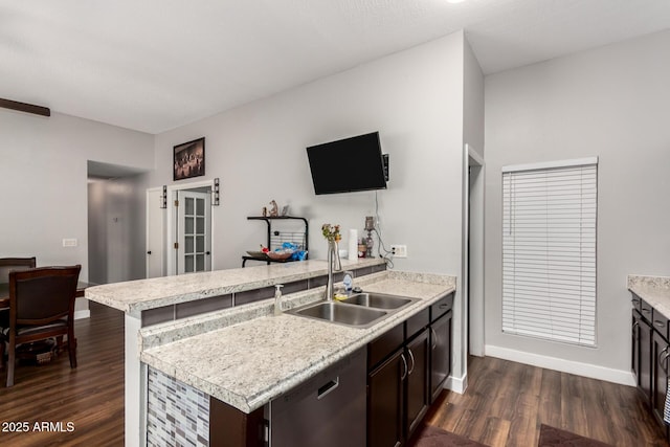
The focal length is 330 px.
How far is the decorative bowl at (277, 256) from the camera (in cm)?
325.8
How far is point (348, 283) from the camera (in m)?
2.25
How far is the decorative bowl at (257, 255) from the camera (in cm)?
358.0
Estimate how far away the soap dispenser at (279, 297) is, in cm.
175.2
